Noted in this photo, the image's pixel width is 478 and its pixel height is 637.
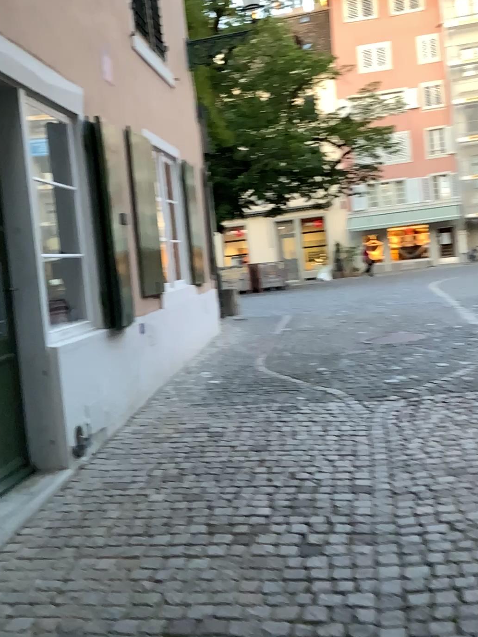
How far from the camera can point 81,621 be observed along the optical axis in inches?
107

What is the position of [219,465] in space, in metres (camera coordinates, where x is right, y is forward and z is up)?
(-0.11, 4.32, -0.84)

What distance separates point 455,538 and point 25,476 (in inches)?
93.4

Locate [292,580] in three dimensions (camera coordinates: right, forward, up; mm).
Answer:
(204, 2913, -993)

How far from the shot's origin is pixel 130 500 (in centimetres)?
388

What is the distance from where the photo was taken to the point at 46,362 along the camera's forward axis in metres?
4.29

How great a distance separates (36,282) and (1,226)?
0.37 metres

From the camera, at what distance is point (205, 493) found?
390 centimetres

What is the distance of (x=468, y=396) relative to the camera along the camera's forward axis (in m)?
4.90

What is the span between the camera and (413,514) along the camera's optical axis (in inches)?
133

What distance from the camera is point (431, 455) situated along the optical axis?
4100 mm

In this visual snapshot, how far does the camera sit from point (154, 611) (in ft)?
8.97

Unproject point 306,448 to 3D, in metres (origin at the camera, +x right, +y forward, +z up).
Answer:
(0.40, 4.51, -0.77)

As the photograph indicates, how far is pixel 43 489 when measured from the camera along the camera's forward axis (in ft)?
13.5
